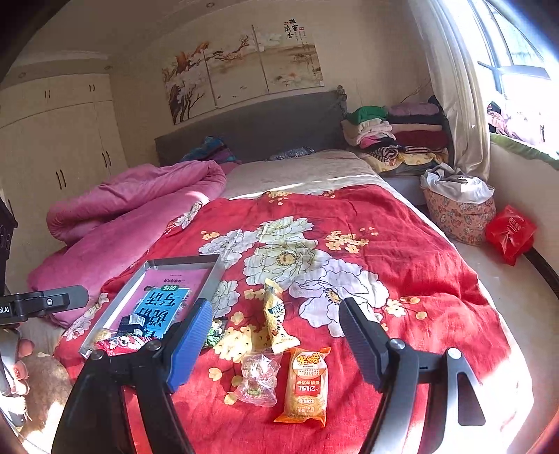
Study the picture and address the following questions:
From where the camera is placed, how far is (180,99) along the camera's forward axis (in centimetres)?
193.6

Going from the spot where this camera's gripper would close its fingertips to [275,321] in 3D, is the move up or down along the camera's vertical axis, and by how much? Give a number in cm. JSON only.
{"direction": "down", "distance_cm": 6.1}

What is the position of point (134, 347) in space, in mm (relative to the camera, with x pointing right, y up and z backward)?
(-208, -150, -236)

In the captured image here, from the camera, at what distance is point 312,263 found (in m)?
0.367

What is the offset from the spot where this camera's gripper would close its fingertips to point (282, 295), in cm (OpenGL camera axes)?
(0.7, -4.3, -19.6)

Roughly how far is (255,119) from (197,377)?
220.3 cm

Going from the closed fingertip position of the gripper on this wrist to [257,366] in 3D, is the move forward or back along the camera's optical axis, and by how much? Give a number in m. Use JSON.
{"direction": "forward", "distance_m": 0.078}

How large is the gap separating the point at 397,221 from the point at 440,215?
3.258 feet

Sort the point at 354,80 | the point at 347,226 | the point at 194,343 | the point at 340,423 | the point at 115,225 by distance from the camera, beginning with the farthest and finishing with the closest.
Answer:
the point at 354,80 → the point at 115,225 → the point at 347,226 → the point at 340,423 → the point at 194,343

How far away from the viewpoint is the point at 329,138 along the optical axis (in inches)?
72.95

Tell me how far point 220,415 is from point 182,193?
88.9cm

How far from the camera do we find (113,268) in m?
0.472

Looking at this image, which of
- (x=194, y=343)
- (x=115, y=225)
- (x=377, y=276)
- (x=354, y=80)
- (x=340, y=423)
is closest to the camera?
(x=194, y=343)

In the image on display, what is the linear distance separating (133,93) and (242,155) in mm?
1978

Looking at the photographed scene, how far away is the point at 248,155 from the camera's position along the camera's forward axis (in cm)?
203.9

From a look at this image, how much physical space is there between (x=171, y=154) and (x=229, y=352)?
99.31 inches

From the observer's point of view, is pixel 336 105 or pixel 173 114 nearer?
pixel 336 105

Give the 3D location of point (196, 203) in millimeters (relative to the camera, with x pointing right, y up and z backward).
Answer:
(-320, 164, -805)

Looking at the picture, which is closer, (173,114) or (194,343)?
(194,343)

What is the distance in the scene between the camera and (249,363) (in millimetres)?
213

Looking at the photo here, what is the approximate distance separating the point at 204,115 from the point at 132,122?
1.157 metres

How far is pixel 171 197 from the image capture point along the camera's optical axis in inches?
32.95

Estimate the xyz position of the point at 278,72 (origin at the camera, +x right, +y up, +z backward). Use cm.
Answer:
(1.2, 181.5, -172.7)

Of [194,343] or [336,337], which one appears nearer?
[194,343]

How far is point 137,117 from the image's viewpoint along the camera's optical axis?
204.6 centimetres

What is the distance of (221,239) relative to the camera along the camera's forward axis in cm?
56.0

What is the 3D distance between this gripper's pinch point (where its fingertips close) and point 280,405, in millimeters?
144
